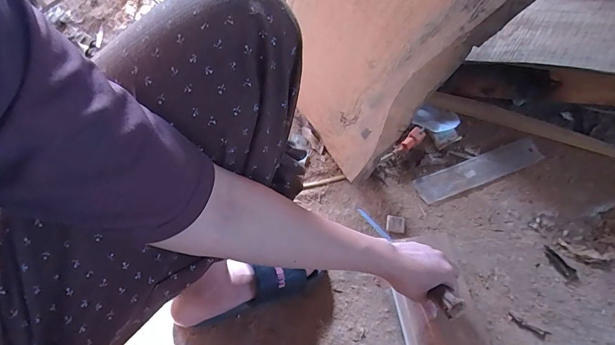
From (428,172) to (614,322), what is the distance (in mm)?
376

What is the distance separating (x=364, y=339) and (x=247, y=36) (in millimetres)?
496

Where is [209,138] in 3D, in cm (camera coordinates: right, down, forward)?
(-8.2, -2.8, 31.2)

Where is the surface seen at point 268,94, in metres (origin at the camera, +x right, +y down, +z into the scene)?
(-0.034, -0.068, 0.324)

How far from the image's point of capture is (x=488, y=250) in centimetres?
65.6

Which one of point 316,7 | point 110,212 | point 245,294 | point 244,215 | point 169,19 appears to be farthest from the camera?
point 316,7

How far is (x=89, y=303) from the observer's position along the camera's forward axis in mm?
329

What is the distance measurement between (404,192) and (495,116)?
27.4 cm

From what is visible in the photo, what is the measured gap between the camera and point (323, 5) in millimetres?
672

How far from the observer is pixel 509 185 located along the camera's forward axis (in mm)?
715

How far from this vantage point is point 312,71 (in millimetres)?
737

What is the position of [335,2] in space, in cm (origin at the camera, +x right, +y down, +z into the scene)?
(4.9, -29.5, 64.4)

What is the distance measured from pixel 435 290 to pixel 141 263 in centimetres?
35.2

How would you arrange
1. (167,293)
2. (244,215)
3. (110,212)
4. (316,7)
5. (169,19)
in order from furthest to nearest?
(316,7) > (167,293) > (244,215) > (169,19) > (110,212)

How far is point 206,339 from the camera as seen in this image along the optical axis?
0.594 m

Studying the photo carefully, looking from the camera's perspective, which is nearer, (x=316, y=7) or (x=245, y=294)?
(x=245, y=294)

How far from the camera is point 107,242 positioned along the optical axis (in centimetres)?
32.2

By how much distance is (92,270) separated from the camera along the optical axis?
32.3 cm

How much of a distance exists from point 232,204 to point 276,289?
0.920 feet

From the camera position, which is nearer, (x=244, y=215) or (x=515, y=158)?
(x=244, y=215)

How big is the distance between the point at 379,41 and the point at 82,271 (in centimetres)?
49.4

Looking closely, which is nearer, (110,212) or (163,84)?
(110,212)

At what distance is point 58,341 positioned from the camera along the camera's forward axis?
32.3cm
